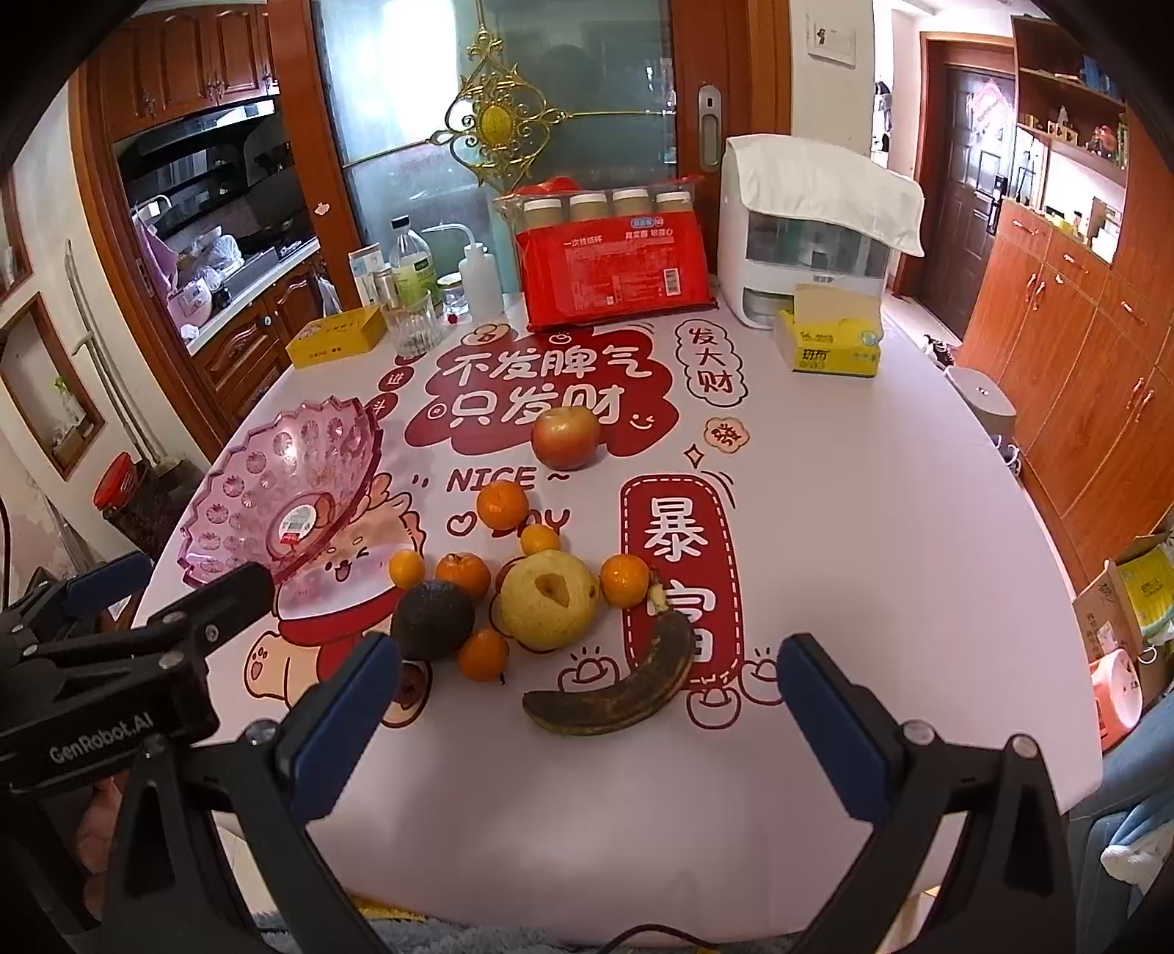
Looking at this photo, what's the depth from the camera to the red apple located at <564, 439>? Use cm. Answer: 41 cm.
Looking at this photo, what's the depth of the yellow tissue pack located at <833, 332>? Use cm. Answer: 50 cm.
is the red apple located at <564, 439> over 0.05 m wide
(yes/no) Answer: Yes.
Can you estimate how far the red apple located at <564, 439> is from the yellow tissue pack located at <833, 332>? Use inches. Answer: 16 in.
